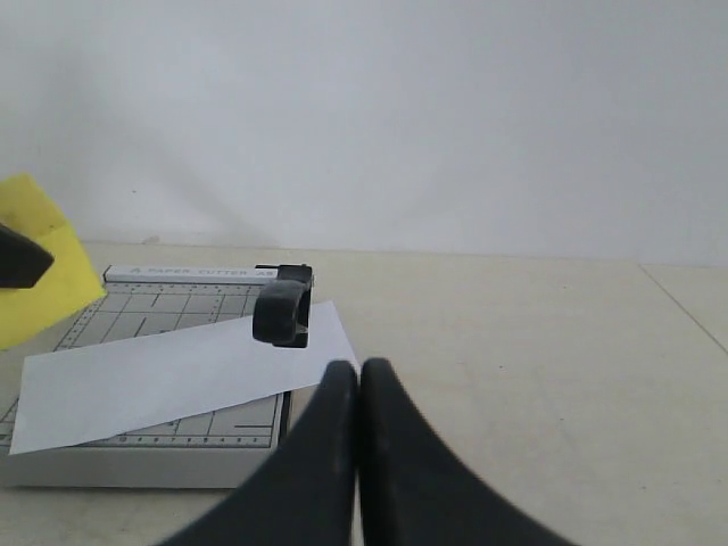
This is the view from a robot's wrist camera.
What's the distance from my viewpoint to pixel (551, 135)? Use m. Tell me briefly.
Seen from the camera, pixel (551, 135) lies at a depth of 0.607 m.
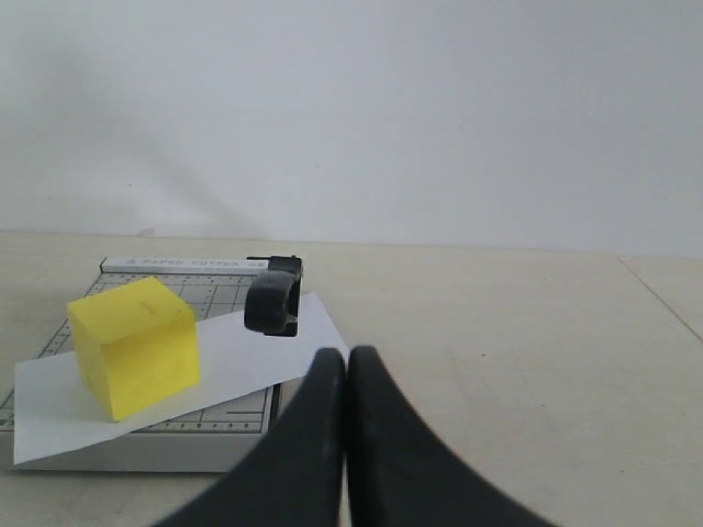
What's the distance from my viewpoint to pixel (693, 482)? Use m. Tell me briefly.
Seen from the camera, pixel (693, 482) lies at a depth of 0.369 m.
